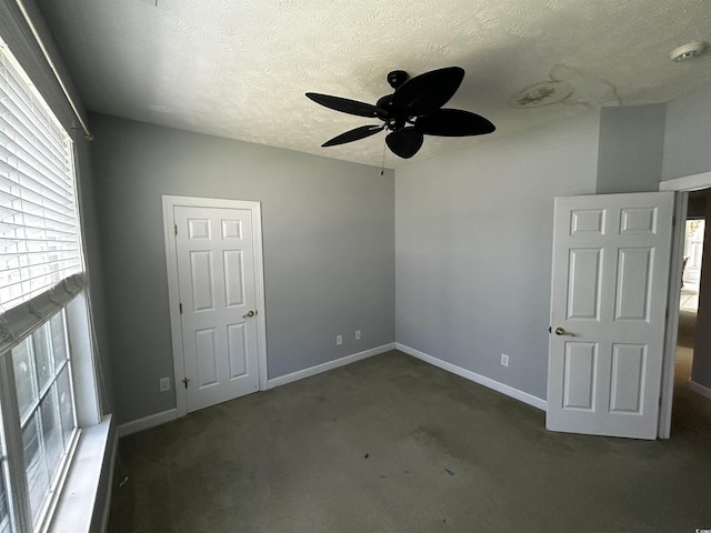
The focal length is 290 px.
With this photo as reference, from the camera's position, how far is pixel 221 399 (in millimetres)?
2959

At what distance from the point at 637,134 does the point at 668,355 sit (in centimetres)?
172

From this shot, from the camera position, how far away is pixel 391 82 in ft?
5.80

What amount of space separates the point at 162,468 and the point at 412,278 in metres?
3.15

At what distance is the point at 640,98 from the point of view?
2129 millimetres

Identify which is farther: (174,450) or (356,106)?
(174,450)

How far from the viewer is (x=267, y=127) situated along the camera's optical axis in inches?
101

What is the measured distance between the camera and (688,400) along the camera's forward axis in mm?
2887

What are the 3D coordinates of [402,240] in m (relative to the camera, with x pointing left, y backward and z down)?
(-0.66, -4.10, -0.36)

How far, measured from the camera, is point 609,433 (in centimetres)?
238

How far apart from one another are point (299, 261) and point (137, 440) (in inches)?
82.9

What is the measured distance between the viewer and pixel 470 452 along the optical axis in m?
2.24

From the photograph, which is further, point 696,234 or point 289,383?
point 696,234

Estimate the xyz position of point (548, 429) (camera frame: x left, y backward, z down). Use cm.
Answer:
(-162, -248, 137)

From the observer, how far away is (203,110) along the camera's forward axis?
2.23 m

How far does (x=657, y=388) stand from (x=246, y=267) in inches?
144

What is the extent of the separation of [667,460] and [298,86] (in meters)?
3.66

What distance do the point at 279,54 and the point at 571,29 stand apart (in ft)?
4.81

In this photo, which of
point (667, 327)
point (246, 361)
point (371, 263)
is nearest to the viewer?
point (667, 327)

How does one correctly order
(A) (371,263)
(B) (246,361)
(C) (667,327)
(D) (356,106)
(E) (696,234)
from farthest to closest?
1. (E) (696,234)
2. (A) (371,263)
3. (B) (246,361)
4. (C) (667,327)
5. (D) (356,106)

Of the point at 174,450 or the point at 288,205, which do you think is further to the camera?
the point at 288,205

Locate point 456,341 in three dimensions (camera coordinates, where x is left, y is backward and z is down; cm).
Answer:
(-120, -352, 90)

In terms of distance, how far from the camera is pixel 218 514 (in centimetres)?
176
